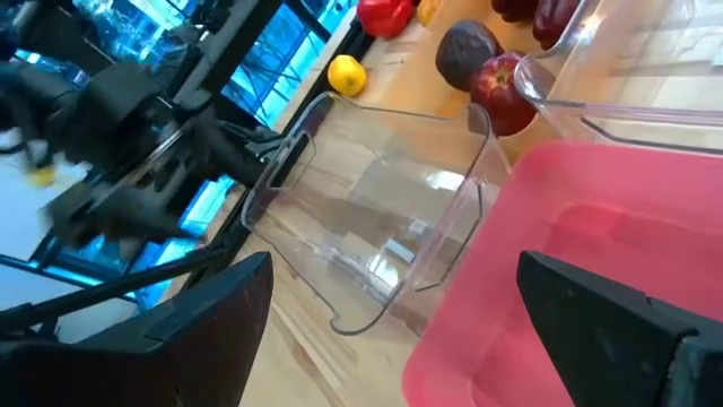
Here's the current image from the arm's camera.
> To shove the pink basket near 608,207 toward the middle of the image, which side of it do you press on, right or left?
Right.
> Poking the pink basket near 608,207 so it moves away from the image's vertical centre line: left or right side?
Left.
